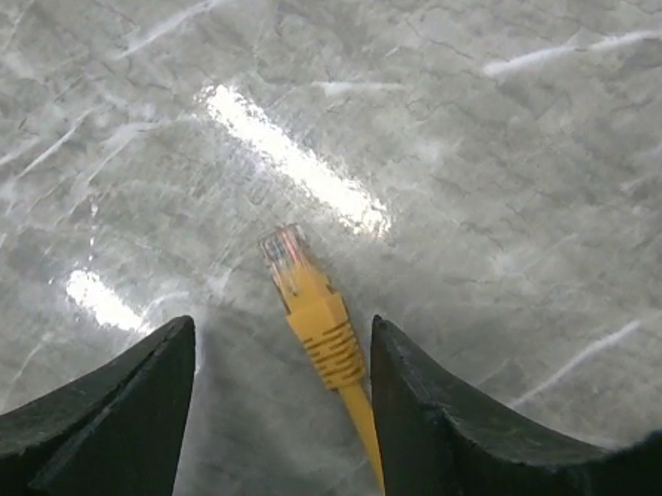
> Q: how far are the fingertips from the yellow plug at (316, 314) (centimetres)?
1.1
